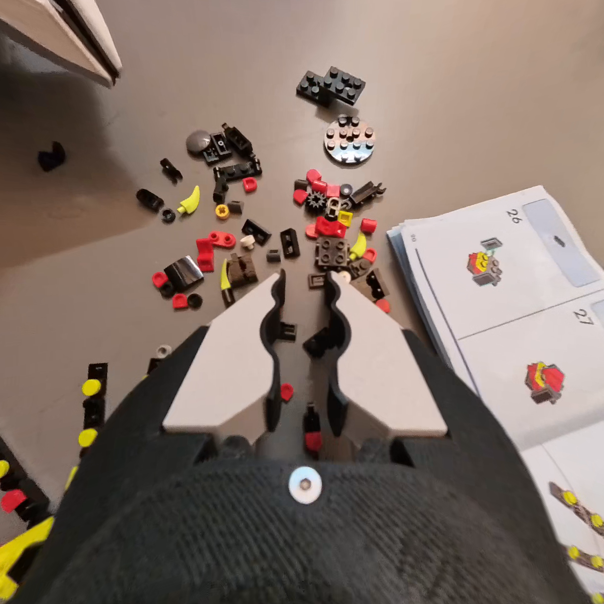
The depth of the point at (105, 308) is 16 cm.
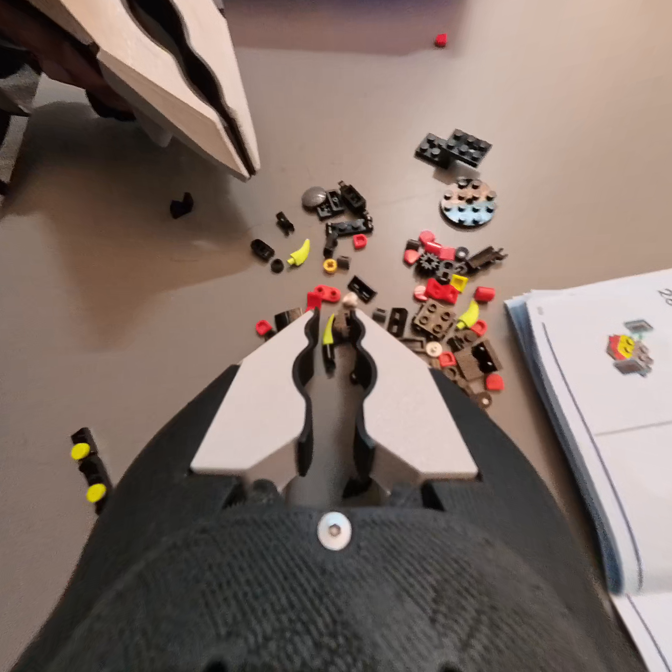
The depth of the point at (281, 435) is 7 cm.
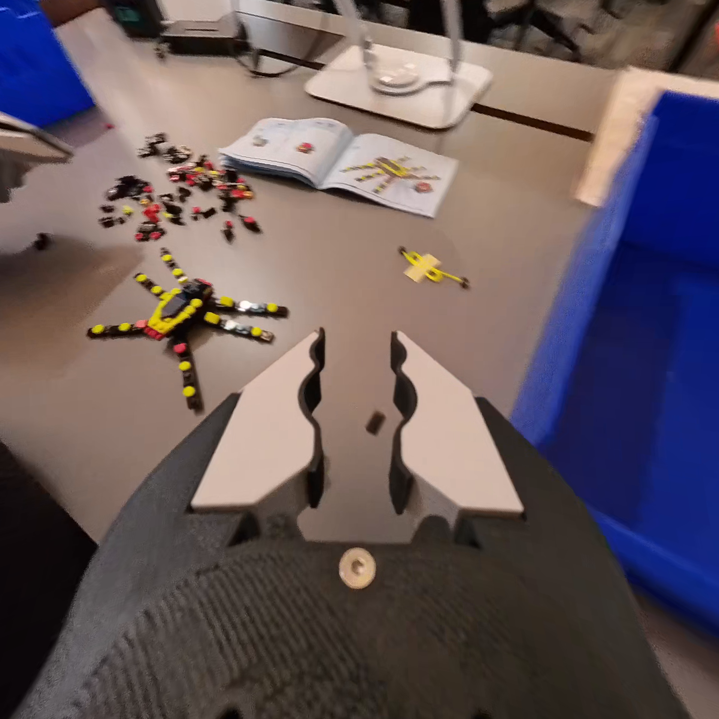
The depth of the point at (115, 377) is 25 cm.
